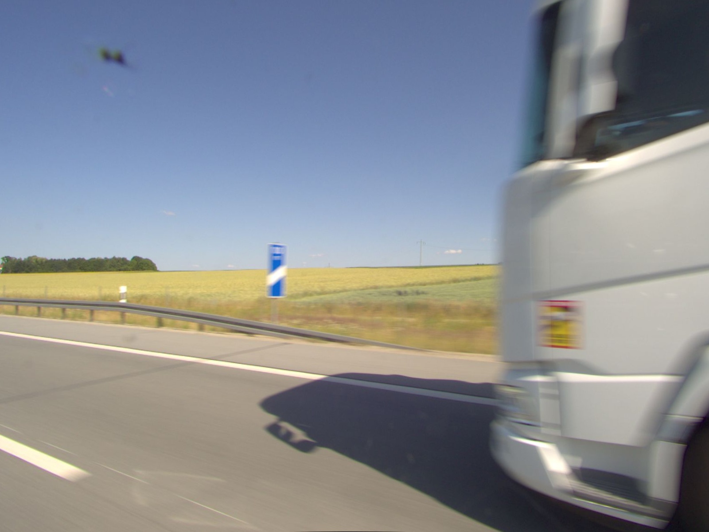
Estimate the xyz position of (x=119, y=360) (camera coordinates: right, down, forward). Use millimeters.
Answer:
(-4373, 1696, 8001)

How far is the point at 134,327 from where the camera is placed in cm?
1371

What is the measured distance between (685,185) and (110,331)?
13601 mm

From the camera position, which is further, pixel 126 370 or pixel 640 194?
pixel 126 370

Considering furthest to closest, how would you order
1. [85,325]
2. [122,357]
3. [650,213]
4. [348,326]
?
[85,325] > [348,326] > [122,357] > [650,213]

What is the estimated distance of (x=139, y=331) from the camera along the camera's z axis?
12427mm

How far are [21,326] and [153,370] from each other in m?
10.2

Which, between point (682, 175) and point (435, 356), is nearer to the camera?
point (682, 175)

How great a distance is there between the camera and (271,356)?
8.40m

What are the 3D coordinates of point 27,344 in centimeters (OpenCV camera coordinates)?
(-764, 176, 999)

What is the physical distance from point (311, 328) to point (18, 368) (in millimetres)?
6900

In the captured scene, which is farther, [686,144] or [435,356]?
[435,356]

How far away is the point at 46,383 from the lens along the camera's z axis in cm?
623

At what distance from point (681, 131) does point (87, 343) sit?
1155 cm

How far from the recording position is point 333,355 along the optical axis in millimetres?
8553

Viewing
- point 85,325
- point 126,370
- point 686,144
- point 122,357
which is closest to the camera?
point 686,144

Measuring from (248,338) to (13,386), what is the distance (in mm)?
5614

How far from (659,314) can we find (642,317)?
0.09 metres

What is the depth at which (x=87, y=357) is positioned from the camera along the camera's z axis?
8356 millimetres

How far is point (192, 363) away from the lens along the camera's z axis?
7.70 metres

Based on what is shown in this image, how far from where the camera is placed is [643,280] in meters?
2.28

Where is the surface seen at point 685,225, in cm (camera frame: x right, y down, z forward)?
(159, -18, 212)

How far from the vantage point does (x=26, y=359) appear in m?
8.06
